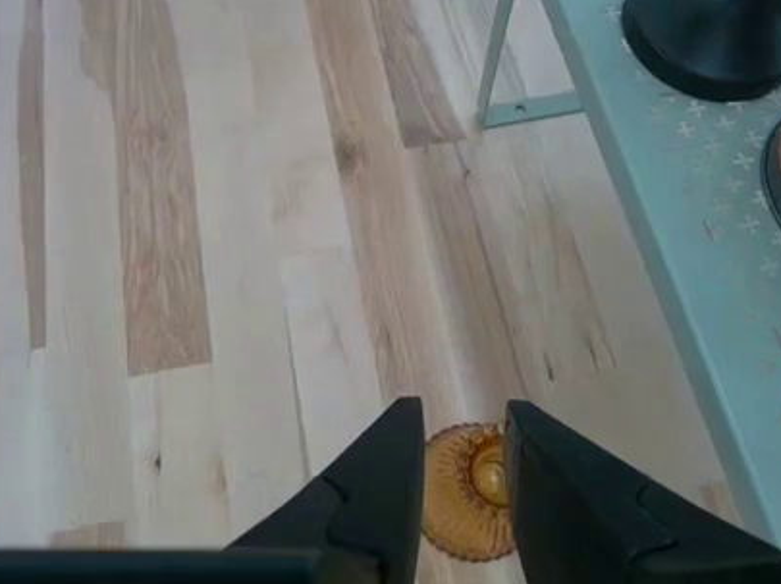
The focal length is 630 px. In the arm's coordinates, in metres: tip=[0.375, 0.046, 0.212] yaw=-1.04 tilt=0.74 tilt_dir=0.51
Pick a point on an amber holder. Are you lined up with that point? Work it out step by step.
Amber holder: at (469, 488)
Spot straight below the gripper: (419, 518)
Error right in the image ~ 0.017 m
Error up in the image ~ 0.005 m
Image right, in the arm's axes = (cos(yaw), sin(yaw)) = (cos(-1.04), sin(-1.04)) = (0.506, -0.862)
Image up, in the arm's axes = (-sin(yaw), cos(yaw)) = (0.862, 0.506)
Move = error right * image right + error up * image up = 0.017 * (0.506, -0.862) + 0.005 * (0.862, 0.506) = (0.013, -0.012) m
Goal = tip + move = (0.375, 0.046) + (0.013, -0.012) = (0.388, 0.034) m
Distance to move = sqrt(0.013**2 + (-0.012)**2) = 0.018 m
Lined up (within 0.02 m)? 0.018 < 0.02, so yes
